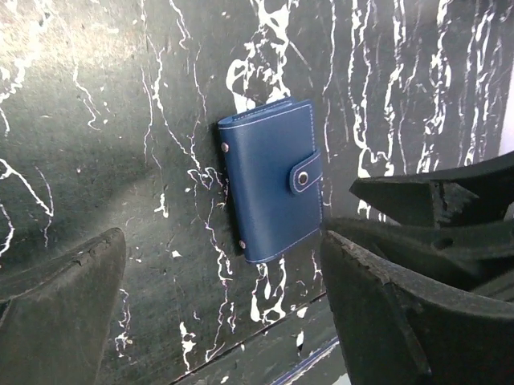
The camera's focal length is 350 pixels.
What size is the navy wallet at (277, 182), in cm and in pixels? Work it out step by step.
Physical size ≈ 10.6 cm
Endpoints: (262, 106), (290, 247)
Apparent size = sqrt((290 - 262)^2 + (247 - 106)^2) = 144 px
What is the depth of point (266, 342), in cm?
30.4
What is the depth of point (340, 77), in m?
0.290
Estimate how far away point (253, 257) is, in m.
0.250
